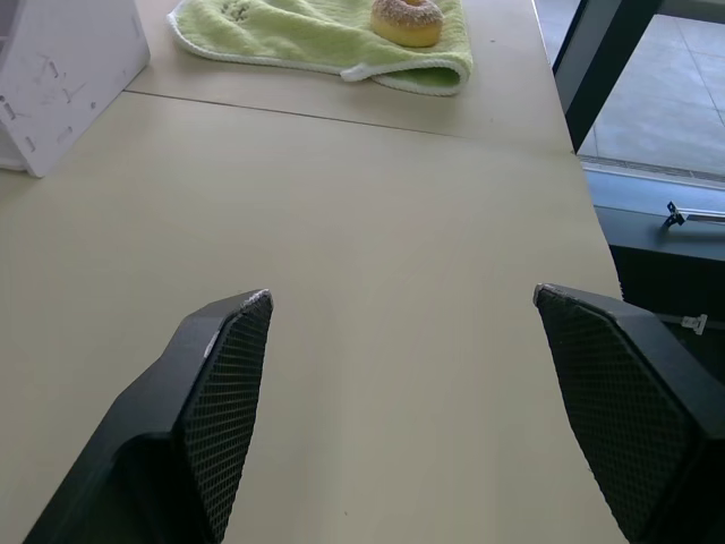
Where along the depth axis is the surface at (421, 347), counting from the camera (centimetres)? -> Approx. 27.2 cm
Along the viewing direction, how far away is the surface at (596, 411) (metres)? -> Approx. 0.078 m
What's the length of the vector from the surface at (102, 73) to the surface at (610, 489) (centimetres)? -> Approx. 45.2 cm
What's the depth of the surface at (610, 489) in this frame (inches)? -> Approx. 2.9 in
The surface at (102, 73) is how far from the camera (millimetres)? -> Approx. 376 mm
